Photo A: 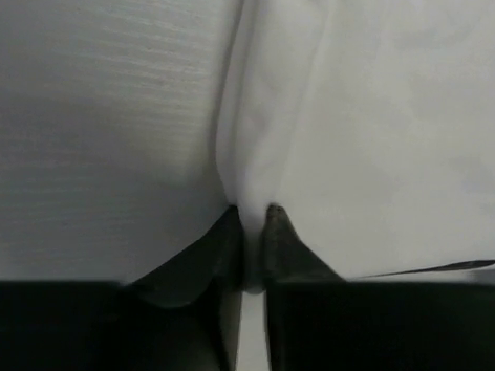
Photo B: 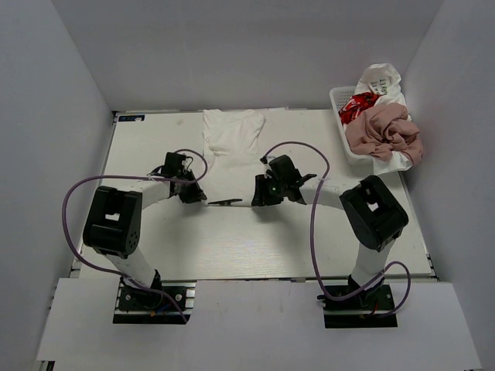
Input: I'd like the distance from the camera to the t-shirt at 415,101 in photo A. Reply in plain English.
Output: 0.158 m, roughly.
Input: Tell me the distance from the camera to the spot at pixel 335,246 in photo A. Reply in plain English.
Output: Estimated at 0.180 m.
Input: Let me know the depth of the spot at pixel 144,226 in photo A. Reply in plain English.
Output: About 0.137 m.
